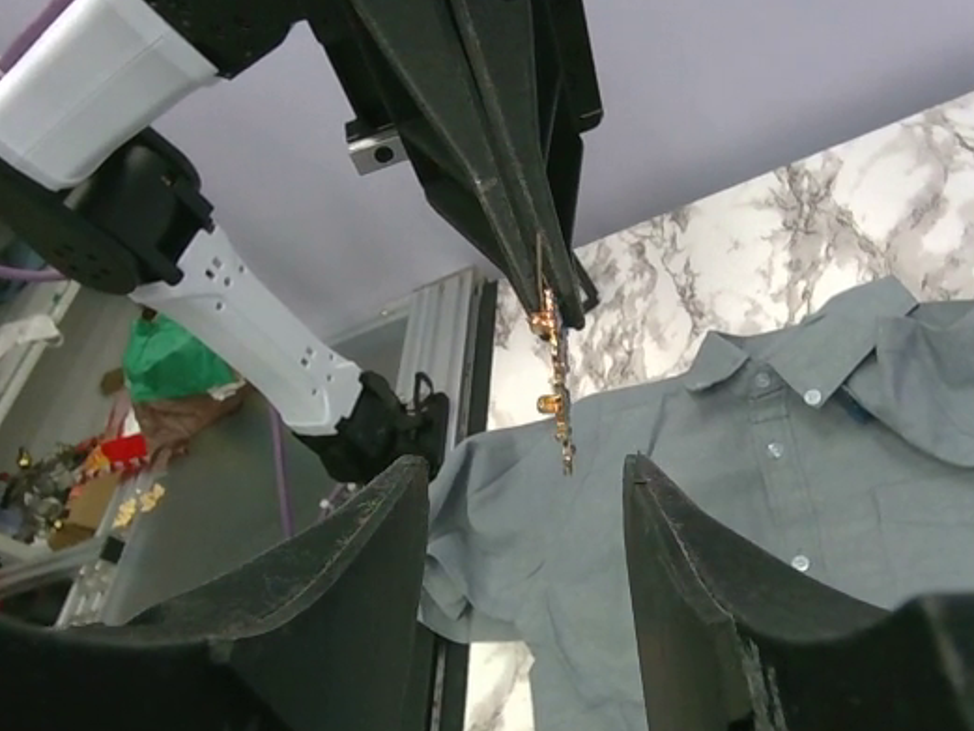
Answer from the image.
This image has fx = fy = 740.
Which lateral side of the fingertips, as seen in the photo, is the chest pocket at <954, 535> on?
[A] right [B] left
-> A
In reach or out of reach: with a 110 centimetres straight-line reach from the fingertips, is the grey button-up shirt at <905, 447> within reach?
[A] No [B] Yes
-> B
